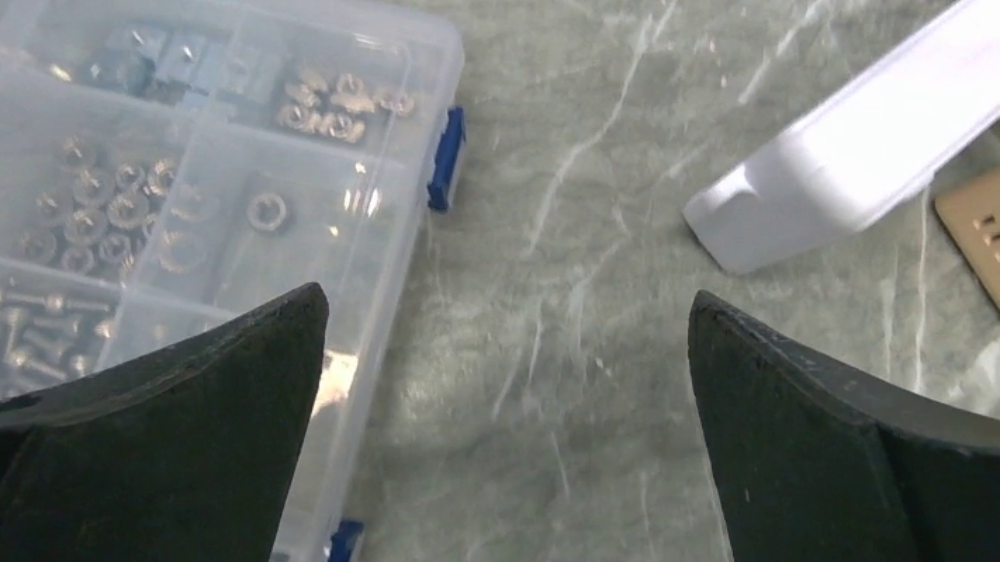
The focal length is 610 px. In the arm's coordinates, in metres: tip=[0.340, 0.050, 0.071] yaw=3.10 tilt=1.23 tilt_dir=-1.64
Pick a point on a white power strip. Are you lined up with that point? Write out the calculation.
White power strip: at (858, 155)
Spot straight below the gripper: (501, 338)
Gap right in the image ≈ 0.083 m
Gap up in the image ≈ 0.032 m
Image right, in the arm's axes = (cos(yaw), sin(yaw)) = (cos(3.10), sin(3.10)) = (-0.999, 0.042)
Image up, in the arm's axes = (-sin(yaw), cos(yaw)) = (-0.042, -0.999)
Move = gap right · image right + gap up · image up = 0.083 · (-0.999, 0.042) + 0.032 · (-0.042, -0.999) = (-0.084, -0.028) m
Target = tip + move = (0.340, 0.050) + (-0.084, -0.028) = (0.256, 0.022) m
Length of the move = √((-0.084)² + (-0.028)²) = 0.089 m
Lined up (within 0.02 m)? 0.089 ≥ 0.02, so no
